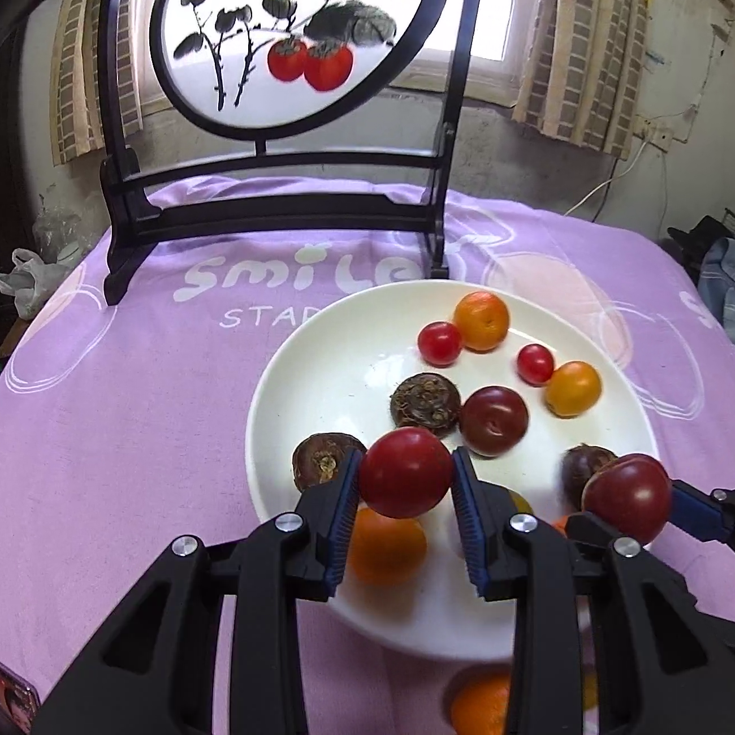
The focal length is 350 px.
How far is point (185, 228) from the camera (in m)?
0.296
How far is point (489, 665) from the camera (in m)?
0.128
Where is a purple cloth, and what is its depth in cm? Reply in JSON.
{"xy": [119, 396], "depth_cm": 19.7}
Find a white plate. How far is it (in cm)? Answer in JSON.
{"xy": [336, 374], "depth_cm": 22.7}
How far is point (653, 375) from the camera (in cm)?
26.7
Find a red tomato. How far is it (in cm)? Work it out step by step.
Location: (408, 468)
Edges: (371, 507), (438, 440)
Size in pixels = sqrt((438 - 371)**2 + (507 - 440)**2) = 95 px
Actual size ~ 3.1 cm
Depth = focal length * actual size / size in pixels = 350 * 3.1 / 95 = 11.4 cm
